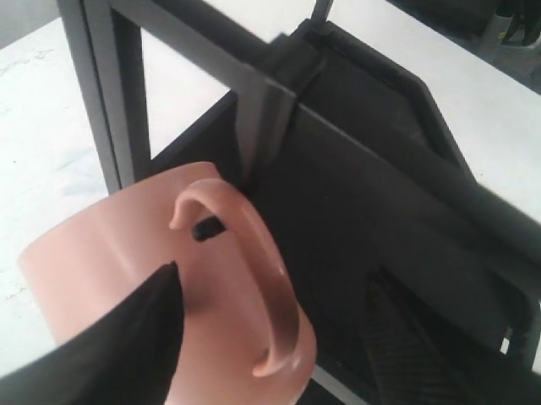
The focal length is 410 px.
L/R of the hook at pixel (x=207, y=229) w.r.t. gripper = Left
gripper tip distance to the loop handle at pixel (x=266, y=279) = 0.9 cm
